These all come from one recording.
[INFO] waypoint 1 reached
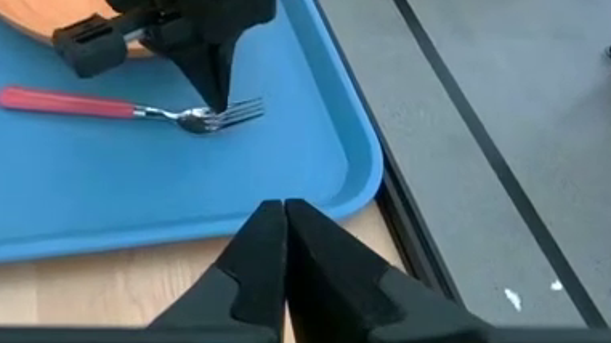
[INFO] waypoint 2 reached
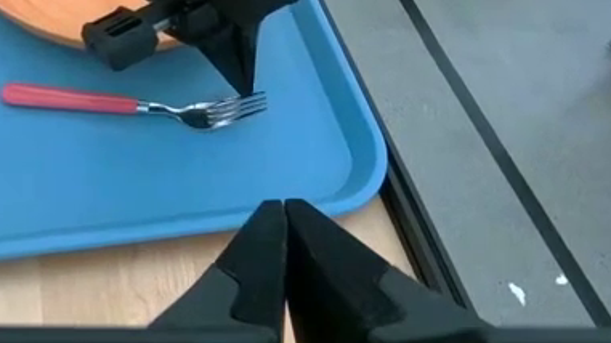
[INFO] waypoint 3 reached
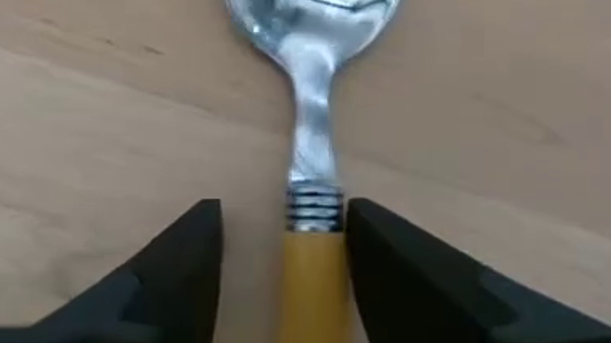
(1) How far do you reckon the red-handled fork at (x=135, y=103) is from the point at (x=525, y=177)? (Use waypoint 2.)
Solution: ~1.64 m.
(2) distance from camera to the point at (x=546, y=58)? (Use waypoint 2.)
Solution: ~2.22 m.
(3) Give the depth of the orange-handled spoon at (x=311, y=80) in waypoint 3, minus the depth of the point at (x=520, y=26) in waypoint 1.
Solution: -2.23 m.
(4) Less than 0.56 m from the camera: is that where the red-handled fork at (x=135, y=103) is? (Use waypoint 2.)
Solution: Yes.
